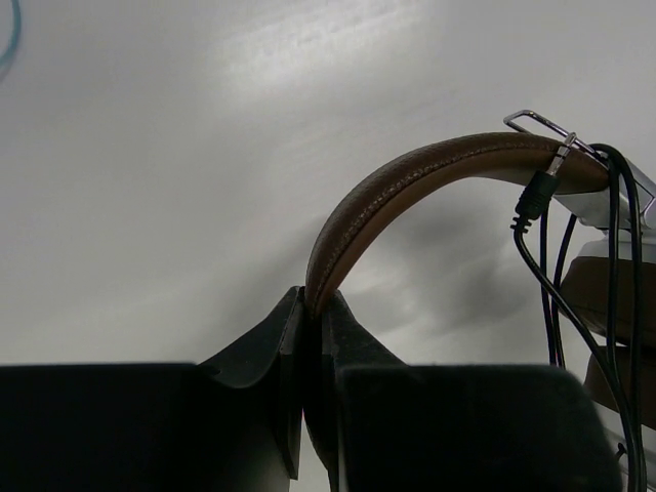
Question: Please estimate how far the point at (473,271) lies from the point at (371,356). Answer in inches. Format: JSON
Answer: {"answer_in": 7.2}

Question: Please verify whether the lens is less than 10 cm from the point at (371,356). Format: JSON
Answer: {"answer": true}

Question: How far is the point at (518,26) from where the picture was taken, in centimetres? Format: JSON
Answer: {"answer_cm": 22.0}

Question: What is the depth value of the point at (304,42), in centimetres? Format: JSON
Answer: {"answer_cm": 20.4}

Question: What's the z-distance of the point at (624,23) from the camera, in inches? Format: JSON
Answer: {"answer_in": 9.0}

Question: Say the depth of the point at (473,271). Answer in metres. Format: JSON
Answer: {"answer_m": 0.247}

